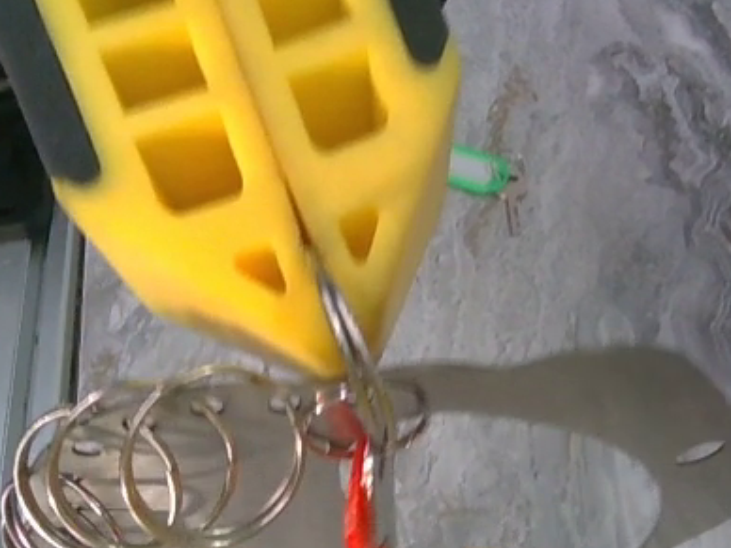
Q1. What's nearer the camera in this picture, the green key at (x=471, y=168) or the spot at pixel (x=247, y=130)?
a. the green key at (x=471, y=168) b. the spot at pixel (x=247, y=130)
A1. b. the spot at pixel (x=247, y=130)

Q2. Estimate how far the green key at (x=471, y=168) lies from the spot at pixel (x=63, y=275) in the physical scene.
a. 0.388 meters b. 0.090 meters c. 0.806 meters d. 0.187 meters
A2. d. 0.187 meters

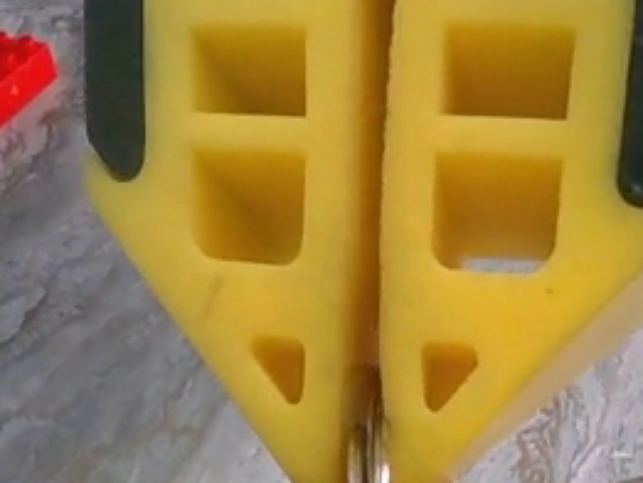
Q3. What's nearer the camera in this picture, the spot at pixel (x=252, y=183) or the spot at pixel (x=75, y=296)?
a. the spot at pixel (x=75, y=296) b. the spot at pixel (x=252, y=183)
A3. b. the spot at pixel (x=252, y=183)

Q4. Estimate how far the spot at pixel (x=461, y=385) lies from the spot at pixel (x=629, y=38) in the physical scene.
a. 0.054 meters b. 0.012 meters c. 0.019 meters d. 0.032 meters
A4. d. 0.032 meters

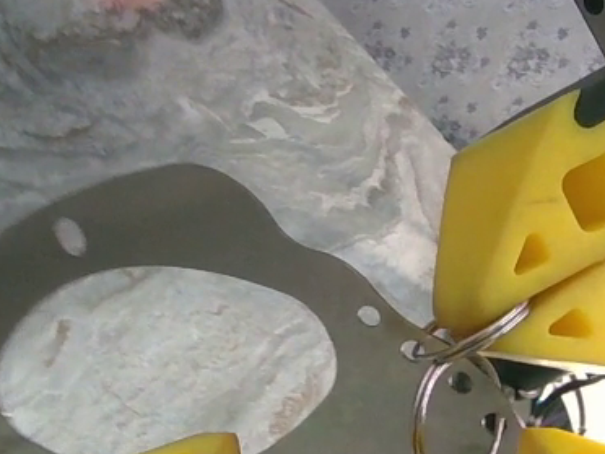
Q5. What's nearer the camera in this picture, the spot at pixel (x=178, y=296) or the spot at pixel (x=293, y=223)?
a. the spot at pixel (x=293, y=223) b. the spot at pixel (x=178, y=296)
A5. b. the spot at pixel (x=178, y=296)

Q6. Estimate how far the spot at pixel (x=291, y=306) lies from the spot at pixel (x=7, y=288) in the physical scene.
a. 0.161 meters b. 0.320 meters c. 0.081 meters
A6. a. 0.161 meters

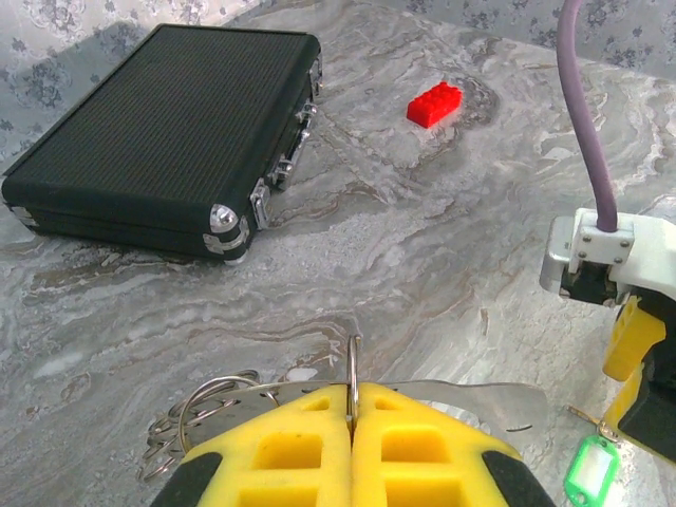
Q7. What's nearer the camera in this picture, the spot at pixel (x=536, y=199) or the spot at pixel (x=570, y=371)?
a. the spot at pixel (x=536, y=199) b. the spot at pixel (x=570, y=371)
A7. b. the spot at pixel (x=570, y=371)

Q8. Estimate how far the spot at pixel (x=570, y=371) lies from the spot at pixel (x=176, y=323) in the physical scene.
a. 0.299 meters b. 0.201 meters c. 0.134 meters d. 0.090 meters
A8. a. 0.299 meters

